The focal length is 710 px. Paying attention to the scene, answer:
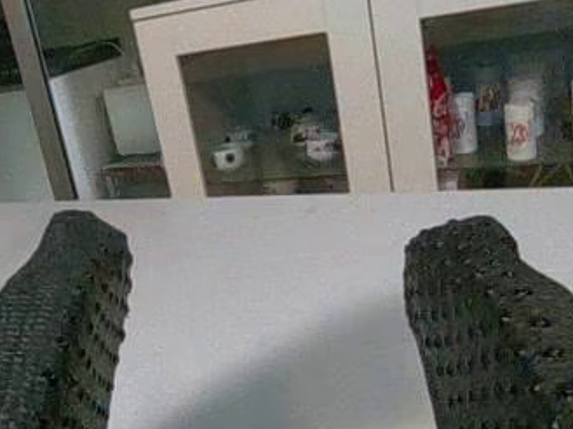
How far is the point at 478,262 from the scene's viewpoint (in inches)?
3.46

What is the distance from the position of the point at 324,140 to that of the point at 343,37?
0.192 m

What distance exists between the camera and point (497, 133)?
1035 mm

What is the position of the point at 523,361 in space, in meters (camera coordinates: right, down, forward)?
(0.023, 0.014, 0.071)

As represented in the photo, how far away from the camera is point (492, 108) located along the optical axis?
1028 mm

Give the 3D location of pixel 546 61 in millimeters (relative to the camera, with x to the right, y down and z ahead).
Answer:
(350, -208, 982)

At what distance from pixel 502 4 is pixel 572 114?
0.201m

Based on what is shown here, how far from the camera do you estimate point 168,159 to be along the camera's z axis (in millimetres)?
1118

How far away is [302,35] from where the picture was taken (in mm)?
982

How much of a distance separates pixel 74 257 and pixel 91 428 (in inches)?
0.81

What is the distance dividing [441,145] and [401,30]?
17.6 cm

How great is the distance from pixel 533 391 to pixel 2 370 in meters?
0.050

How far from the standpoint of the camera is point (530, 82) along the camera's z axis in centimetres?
99.3

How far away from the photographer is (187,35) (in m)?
1.040

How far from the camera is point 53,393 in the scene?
6.5cm

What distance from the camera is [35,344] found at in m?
0.067

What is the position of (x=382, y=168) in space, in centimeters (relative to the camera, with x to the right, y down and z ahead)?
(13.4, -6.6, 101.6)
